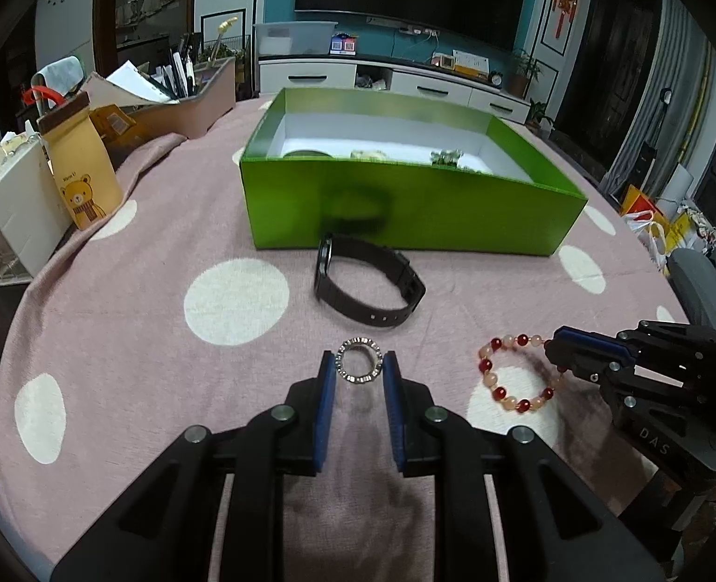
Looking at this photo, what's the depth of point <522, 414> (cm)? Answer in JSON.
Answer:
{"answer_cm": 14.3}
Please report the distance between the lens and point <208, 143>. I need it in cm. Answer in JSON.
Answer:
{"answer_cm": 31.0}
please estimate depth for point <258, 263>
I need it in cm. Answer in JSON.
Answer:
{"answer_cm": 19.3}
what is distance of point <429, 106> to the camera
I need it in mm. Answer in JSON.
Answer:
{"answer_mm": 296}
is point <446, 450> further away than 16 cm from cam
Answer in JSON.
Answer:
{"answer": false}
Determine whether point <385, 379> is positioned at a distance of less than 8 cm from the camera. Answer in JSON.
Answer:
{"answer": false}
